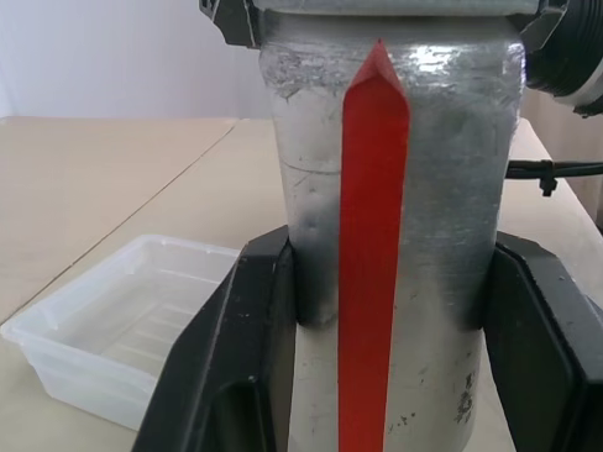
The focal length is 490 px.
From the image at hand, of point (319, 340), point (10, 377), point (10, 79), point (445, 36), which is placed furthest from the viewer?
point (10, 79)

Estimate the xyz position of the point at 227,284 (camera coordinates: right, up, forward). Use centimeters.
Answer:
(-1.1, -0.9, 7.7)

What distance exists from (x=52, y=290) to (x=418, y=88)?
31.8 cm

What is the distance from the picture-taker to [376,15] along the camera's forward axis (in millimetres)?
66

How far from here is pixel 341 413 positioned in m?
0.091

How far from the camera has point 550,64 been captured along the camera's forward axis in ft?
0.773

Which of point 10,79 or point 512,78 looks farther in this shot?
point 10,79

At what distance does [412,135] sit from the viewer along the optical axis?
0.068 metres

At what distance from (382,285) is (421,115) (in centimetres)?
2.8

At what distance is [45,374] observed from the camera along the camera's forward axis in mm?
228

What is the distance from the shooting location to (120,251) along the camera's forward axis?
30.3 centimetres

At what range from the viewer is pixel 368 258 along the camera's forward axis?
7.6 cm

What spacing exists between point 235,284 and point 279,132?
0.084 feet

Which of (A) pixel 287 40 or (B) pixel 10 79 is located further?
(B) pixel 10 79

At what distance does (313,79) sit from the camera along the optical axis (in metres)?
0.071

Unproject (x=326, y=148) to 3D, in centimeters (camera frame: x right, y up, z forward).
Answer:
(0.4, 1.2, 7.3)

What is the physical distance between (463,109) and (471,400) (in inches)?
2.47

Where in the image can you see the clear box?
(115, 332)
